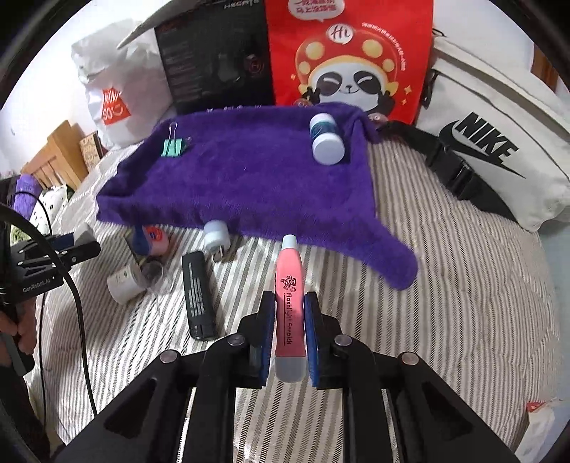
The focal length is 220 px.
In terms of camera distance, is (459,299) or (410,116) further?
(410,116)

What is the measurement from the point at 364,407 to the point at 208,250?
0.162 m

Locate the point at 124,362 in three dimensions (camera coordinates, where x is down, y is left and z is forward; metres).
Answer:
(0.108, 0.148, 0.132)

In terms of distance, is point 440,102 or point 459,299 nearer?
point 459,299

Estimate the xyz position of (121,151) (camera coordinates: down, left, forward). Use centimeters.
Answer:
(-20.3, 37.7, 35.2)

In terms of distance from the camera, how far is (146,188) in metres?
0.251

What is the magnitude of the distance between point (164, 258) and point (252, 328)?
15.1 cm

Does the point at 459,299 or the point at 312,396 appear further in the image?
the point at 459,299

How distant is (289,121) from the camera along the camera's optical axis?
0.284 metres

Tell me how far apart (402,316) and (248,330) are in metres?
0.123

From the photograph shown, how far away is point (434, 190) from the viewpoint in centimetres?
22.3

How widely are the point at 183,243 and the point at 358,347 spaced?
0.186 metres

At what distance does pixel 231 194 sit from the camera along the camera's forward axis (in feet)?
0.740

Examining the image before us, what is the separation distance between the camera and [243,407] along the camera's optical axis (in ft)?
0.386

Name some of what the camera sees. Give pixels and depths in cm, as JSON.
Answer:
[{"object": "smooth pink pen", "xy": [290, 303], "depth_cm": 11.6}, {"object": "fuzzy purple towel", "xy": [249, 177], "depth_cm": 23.8}]

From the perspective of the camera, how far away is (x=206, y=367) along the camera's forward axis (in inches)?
2.42

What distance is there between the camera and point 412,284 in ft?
0.528

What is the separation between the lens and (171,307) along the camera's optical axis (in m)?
0.163
